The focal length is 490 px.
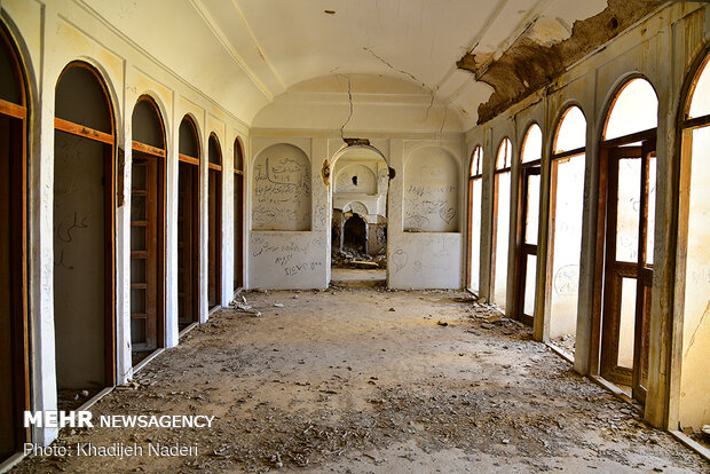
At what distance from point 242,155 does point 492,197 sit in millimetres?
5165

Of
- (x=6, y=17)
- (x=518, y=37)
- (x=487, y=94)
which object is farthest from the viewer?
(x=487, y=94)

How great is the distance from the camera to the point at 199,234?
7.49 metres

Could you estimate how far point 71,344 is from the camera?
4.85m

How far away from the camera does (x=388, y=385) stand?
16.9 feet

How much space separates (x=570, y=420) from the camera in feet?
14.1

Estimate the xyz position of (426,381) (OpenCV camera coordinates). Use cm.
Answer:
(76, 154, 525)

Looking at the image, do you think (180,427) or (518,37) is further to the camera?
(518,37)

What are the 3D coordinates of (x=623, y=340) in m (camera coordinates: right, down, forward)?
(2.93, 1.13, 5.38)

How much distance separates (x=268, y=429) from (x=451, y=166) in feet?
27.6

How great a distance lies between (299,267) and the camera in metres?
11.0

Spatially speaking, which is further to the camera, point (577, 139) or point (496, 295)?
point (496, 295)

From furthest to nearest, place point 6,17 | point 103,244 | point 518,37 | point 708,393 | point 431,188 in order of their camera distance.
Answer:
point 431,188, point 518,37, point 103,244, point 708,393, point 6,17

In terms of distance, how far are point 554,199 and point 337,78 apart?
5.71m

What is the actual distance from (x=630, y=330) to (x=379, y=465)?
3457 millimetres

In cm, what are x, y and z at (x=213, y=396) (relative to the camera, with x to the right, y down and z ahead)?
(-137, 155, 479)

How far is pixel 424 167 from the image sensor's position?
11211mm

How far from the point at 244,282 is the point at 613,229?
7.64 meters

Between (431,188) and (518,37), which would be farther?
(431,188)

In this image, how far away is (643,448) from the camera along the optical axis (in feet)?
12.4

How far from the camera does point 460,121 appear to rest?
1093 cm

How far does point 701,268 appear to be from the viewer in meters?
3.95

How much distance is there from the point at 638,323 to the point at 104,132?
17.8 ft
